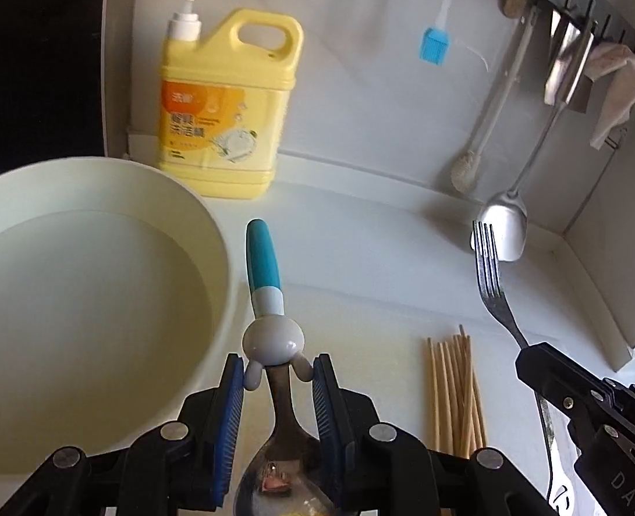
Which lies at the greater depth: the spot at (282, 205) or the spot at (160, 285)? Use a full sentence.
For the spot at (282, 205) versus the spot at (160, 285), the deeper object is the spot at (282, 205).

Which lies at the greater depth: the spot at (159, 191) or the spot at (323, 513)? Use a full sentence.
For the spot at (159, 191) versus the spot at (323, 513), the deeper object is the spot at (159, 191).

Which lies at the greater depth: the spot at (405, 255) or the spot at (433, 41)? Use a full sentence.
For the spot at (405, 255) versus the spot at (433, 41), the deeper object is the spot at (405, 255).

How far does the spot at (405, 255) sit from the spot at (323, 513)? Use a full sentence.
Between the spot at (323, 513) and the spot at (405, 255), the distance is 14.3 in.

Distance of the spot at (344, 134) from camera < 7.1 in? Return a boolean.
false

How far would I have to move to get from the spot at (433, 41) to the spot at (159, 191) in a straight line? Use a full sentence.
Measured point to point, the spot at (433, 41) and the spot at (159, 191) are 12.2 in apart.

